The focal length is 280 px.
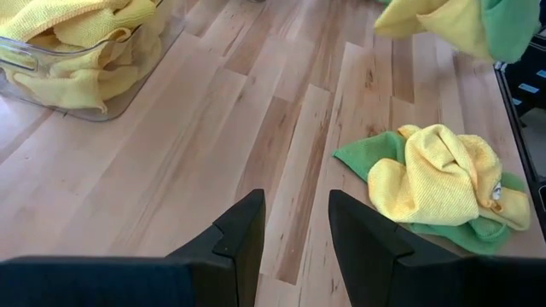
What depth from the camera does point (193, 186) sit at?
30.1cm

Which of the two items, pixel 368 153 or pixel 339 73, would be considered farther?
pixel 339 73

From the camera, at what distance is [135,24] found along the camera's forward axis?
10.67 inches

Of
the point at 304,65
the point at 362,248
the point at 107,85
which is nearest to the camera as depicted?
the point at 362,248

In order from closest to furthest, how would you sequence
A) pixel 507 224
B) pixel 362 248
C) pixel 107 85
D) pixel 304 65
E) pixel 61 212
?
pixel 362 248 < pixel 61 212 < pixel 107 85 < pixel 507 224 < pixel 304 65

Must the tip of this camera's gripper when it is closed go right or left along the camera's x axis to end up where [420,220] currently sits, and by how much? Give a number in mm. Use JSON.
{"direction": "right", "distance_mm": 142}

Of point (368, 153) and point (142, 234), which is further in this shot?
point (368, 153)

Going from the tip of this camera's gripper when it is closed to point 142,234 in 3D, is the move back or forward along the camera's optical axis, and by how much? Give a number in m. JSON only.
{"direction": "forward", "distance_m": 0.155}

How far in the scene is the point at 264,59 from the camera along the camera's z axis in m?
0.43

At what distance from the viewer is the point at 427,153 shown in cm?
32.1

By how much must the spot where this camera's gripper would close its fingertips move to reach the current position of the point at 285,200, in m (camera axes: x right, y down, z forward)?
(0.002, 0.032, 0.206)

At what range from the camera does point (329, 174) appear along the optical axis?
347 mm

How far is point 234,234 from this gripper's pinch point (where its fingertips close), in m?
0.04

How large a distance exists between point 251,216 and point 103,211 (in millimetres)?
251

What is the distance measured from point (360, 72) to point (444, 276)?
0.47 meters

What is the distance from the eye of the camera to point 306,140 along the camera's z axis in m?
0.37

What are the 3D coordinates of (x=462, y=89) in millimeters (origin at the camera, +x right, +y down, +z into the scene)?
(348, -122, 507)

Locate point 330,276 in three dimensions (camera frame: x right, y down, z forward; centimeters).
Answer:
(5.7, 12.4, 28.3)

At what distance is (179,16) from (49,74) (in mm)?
241

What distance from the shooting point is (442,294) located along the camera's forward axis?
46 mm

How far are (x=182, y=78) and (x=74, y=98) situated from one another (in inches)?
5.17

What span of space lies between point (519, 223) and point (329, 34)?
1.315ft

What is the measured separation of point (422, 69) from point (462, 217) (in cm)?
32.8

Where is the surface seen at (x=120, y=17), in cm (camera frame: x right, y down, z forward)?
(-14.3, -12.9, 25.4)

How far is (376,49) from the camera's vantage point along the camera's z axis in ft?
1.68

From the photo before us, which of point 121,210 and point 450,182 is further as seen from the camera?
point 450,182

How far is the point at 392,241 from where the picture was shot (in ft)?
0.21
